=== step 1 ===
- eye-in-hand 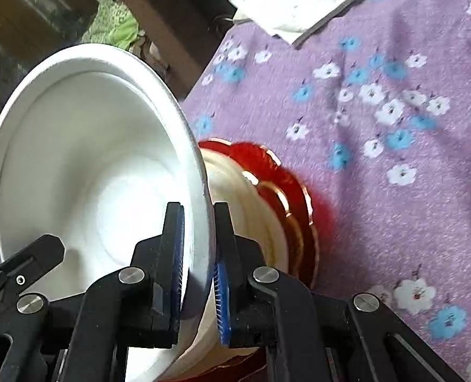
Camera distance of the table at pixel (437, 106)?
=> Depth: 210 millimetres.
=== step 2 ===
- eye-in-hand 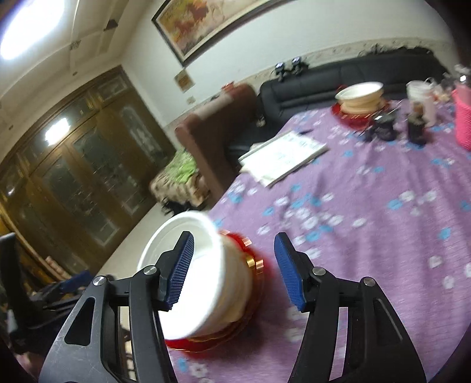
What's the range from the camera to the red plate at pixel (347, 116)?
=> Its depth is about 374 millimetres.
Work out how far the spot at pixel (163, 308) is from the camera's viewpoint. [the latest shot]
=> Estimated at 63 millimetres.
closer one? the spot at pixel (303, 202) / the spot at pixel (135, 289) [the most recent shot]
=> The spot at pixel (135, 289).
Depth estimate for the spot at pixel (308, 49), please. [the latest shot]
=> Somewhere near 1075 millimetres.
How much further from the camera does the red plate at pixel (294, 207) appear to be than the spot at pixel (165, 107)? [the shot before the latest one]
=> Around 104 millimetres deeper.
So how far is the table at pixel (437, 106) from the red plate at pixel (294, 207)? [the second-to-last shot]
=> Just about 139 millimetres.
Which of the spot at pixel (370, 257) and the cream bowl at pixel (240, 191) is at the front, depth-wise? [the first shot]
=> The cream bowl at pixel (240, 191) is the nearer one.
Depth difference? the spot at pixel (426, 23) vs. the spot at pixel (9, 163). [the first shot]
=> Just about 96 millimetres.
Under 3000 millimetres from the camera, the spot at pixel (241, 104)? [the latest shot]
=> Yes
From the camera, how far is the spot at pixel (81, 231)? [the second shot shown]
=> I'd say 1950 millimetres.
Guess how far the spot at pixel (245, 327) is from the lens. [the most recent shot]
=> The spot at pixel (245, 327) sits about 179 millimetres away.
